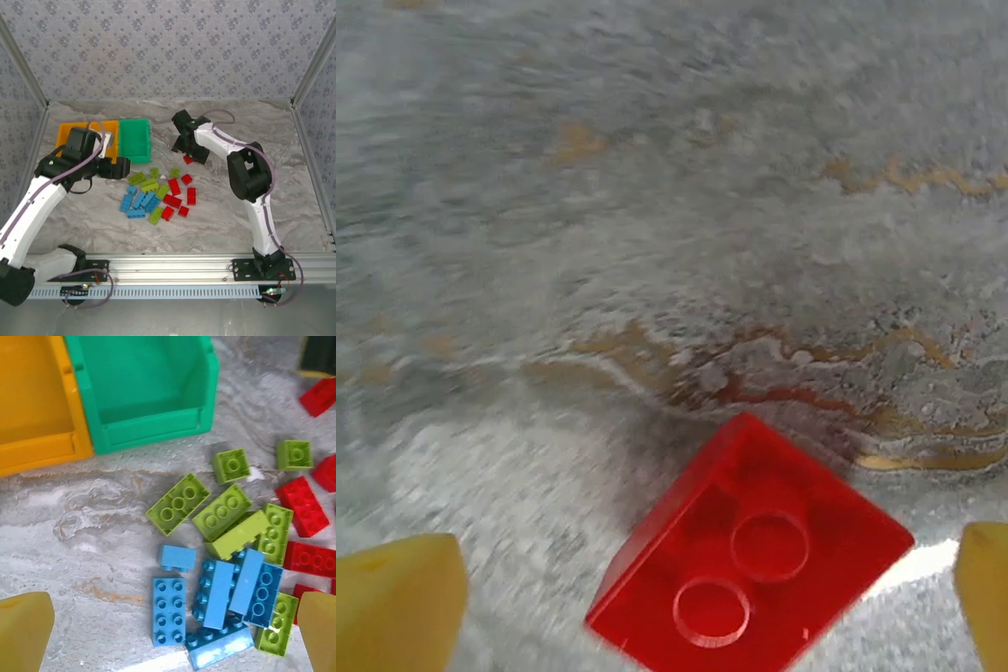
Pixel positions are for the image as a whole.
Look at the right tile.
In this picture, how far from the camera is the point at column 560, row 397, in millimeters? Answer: About 115mm
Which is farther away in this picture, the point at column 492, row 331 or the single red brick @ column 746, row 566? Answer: The point at column 492, row 331
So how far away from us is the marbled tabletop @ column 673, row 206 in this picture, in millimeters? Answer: About 103mm
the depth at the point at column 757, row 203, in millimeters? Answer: About 101mm
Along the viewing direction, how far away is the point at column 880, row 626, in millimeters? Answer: About 114mm
